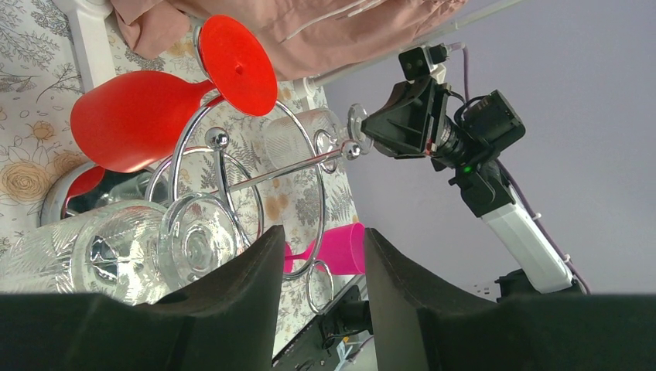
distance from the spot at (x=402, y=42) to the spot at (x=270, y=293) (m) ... 0.627
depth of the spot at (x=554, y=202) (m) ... 0.819
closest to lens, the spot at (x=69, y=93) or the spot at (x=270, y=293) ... spot at (x=270, y=293)
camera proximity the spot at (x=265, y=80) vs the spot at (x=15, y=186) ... spot at (x=265, y=80)
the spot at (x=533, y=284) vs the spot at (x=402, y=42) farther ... spot at (x=402, y=42)
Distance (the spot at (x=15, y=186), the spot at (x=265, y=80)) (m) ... 0.256
